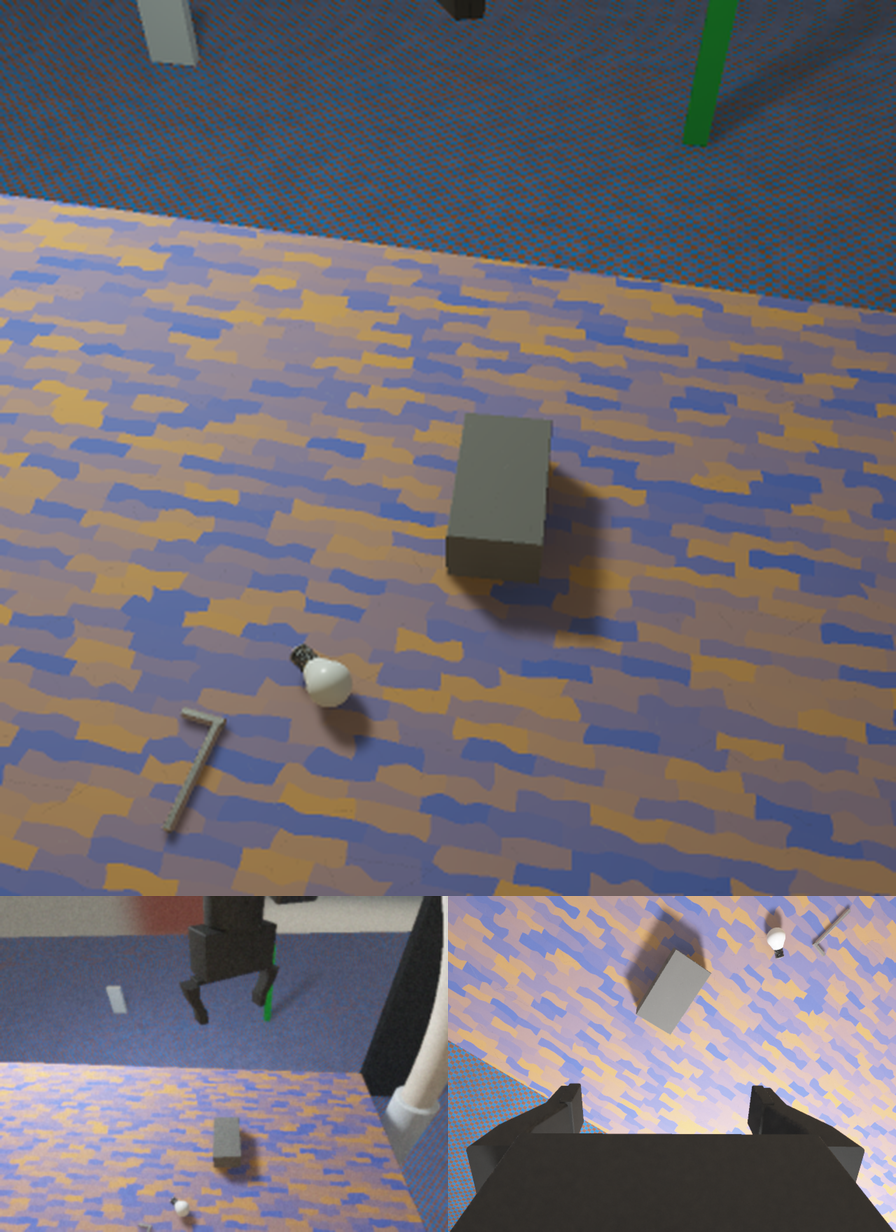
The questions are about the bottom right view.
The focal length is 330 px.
Along the camera's viewing axis, the hex key at (827,932) is 17 inches out.
The camera sees the block at (672,991) at a depth of 17 inches.
Going straight from the hex key at (827,932) to the bulb at (776,940) covers 3 inches.
From the viewpoint of this photo, the point at (745,1091) is 21 inches away.
The Euclidean distance from the point at (745,1091) to the block at (672,991) measures 8 inches.
The scene depth at the bulb at (776,940) is 17 inches.
From the lens, the point at (690,1018) is about 19 inches away.
The segment joining the point at (690,1018) and the point at (643,917) has a length of 6 inches.
